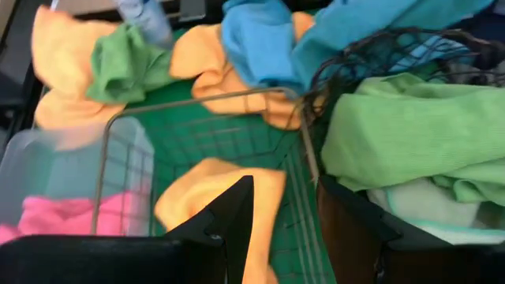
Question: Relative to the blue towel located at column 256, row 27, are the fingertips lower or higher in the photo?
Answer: The fingertips are lower in the photo.

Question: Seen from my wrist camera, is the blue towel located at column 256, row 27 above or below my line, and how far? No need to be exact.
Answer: 4 in up.

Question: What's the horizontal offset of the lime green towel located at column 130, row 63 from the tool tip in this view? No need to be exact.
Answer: 8 in left.

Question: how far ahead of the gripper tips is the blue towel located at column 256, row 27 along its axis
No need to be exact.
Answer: Something like 15 in.

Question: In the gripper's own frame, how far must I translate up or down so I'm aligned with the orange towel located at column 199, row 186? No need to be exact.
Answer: The up/down move of the end effector in its own frame that lines it up with the orange towel located at column 199, row 186 is 4 in down.

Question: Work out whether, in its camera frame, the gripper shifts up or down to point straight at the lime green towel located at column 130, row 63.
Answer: Move up in the image.

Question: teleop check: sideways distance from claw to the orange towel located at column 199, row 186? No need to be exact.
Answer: 3 in left to line up with the orange towel located at column 199, row 186.

